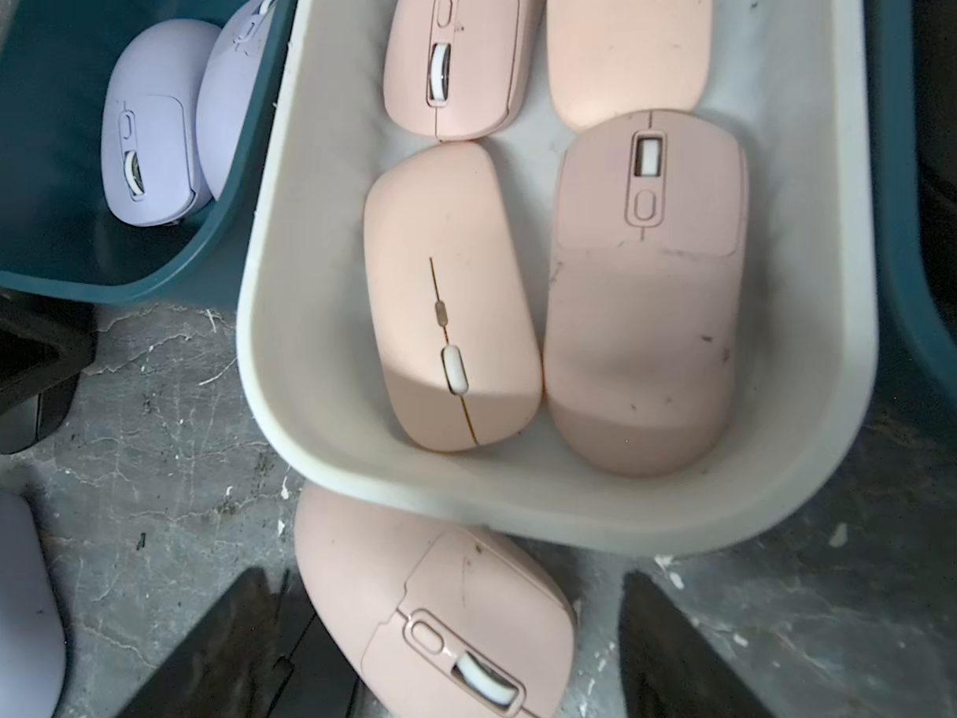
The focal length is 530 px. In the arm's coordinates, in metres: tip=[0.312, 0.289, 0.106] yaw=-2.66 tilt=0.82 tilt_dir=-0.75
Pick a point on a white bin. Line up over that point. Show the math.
White bin: at (517, 503)
Spot straight below the gripper: (546, 535)
Gap right in the image ≈ 0.005 m (measured in the arm's xy plane; from this camera angle, the point appears left of the landing spot)
Gap up in the image ≈ 0.013 m
Image right, in the arm's axes = (cos(yaw), sin(yaw)) = (cos(-2.66), sin(-2.66)) = (-0.886, -0.463)
Image up, in the arm's axes = (-sin(yaw), cos(yaw)) = (0.463, -0.886)
Move = gap right * image right + gap up * image up = 0.005 * (-0.886, -0.463) + 0.013 * (0.463, -0.886) = (0.002, -0.014) m
Target = tip + move = (0.312, 0.289) + (0.002, -0.014) = (0.314, 0.275) m
Length of the move = sqrt(0.002^2 + (-0.014)^2) = 0.014 m
Already lined up (within 0.02 m)? 0.014 < 0.02, so yes
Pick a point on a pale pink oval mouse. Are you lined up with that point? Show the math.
Pale pink oval mouse: at (648, 235)
Spot straight below the gripper: (546, 535)
Gap right in the image ≈ 0.041 m
Gap up in the image ≈ 0.081 m
Image right, in the arm's axes = (cos(yaw), sin(yaw)) = (cos(-2.66), sin(-2.66)) = (-0.886, -0.463)
Image up, in the arm's axes = (-sin(yaw), cos(yaw)) = (0.463, -0.886)
Move = gap right * image right + gap up * image up = 0.041 * (-0.886, -0.463) + 0.081 * (0.463, -0.886) = (0.001, -0.091) m
Target = tip + move = (0.312, 0.289) + (0.001, -0.091) = (0.313, 0.198) m
Length of the move = sqrt(0.001^2 + (-0.091)^2) = 0.091 m
Lined up (within 0.02 m)? 0.091 >= 0.02, so no
